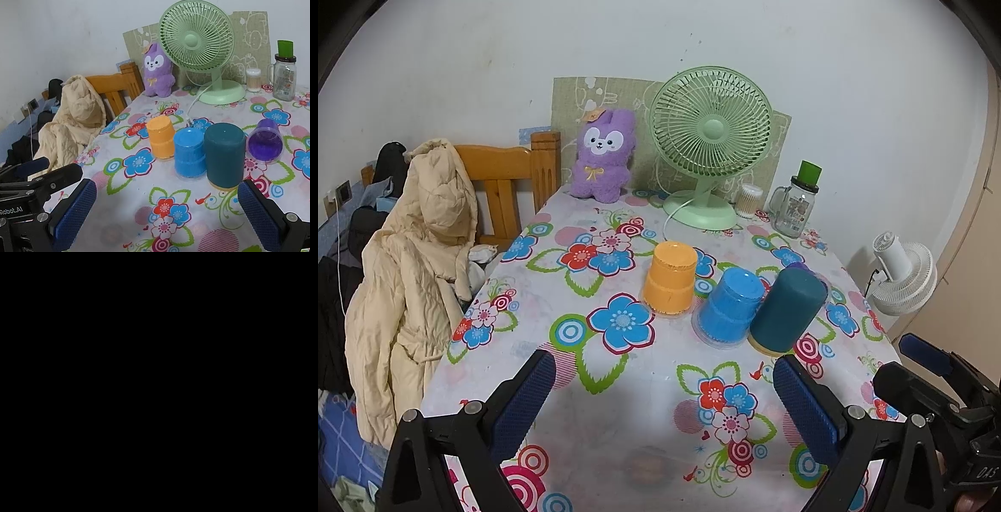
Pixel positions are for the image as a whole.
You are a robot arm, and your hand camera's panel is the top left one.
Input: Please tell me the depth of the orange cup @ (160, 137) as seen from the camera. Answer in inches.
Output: Its depth is about 13.6 inches.
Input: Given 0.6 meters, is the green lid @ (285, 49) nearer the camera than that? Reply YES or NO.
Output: YES.
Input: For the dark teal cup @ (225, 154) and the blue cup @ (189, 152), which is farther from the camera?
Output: The blue cup lies farther out.
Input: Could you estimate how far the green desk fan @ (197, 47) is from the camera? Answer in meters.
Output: Looks like 0.403 meters.
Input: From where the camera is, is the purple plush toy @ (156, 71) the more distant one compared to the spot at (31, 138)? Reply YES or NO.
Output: NO.
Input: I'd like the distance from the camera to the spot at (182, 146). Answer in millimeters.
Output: The spot at (182, 146) sits about 277 millimeters away.
